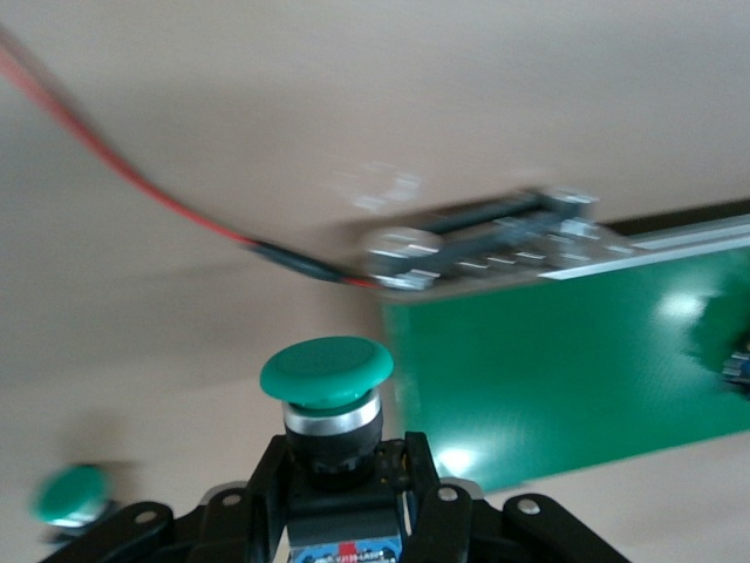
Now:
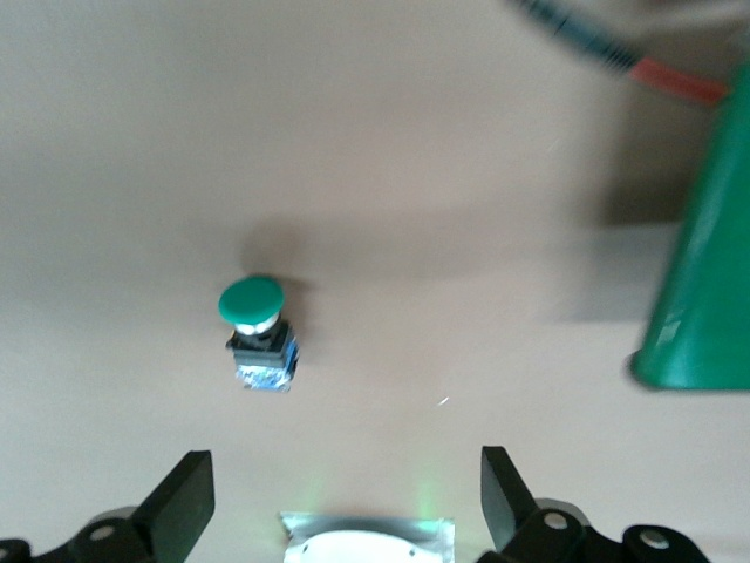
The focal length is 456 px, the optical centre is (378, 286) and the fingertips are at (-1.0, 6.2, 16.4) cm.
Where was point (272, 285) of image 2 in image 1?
[90, 471]
